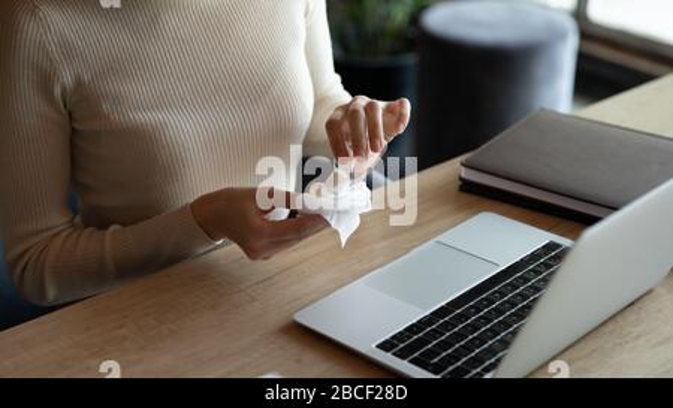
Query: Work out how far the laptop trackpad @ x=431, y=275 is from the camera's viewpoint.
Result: 150 cm.
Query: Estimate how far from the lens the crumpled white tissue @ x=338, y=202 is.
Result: 147 cm.
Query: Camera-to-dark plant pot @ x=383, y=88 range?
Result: 354 cm.
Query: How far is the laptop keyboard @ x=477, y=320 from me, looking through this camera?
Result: 141 cm.
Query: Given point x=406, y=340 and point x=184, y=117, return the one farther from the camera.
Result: Point x=184, y=117.
